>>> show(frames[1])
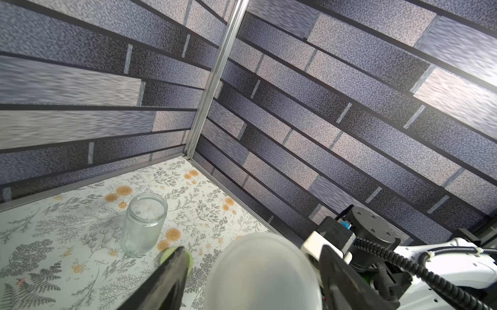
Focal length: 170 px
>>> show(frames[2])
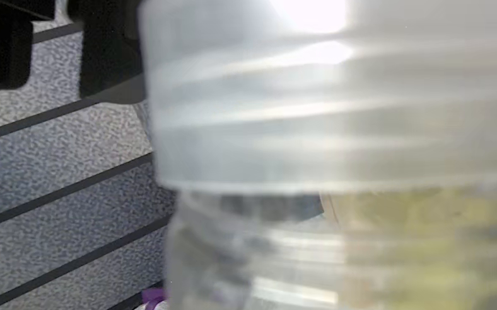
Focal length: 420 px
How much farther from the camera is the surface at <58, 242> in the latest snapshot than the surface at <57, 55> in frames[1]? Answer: 31.6 centimetres
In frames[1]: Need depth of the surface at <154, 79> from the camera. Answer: Approximately 55.0 centimetres
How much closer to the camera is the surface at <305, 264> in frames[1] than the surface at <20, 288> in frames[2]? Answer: 57.9 centimetres
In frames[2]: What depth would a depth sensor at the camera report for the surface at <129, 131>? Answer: Approximately 65.7 centimetres
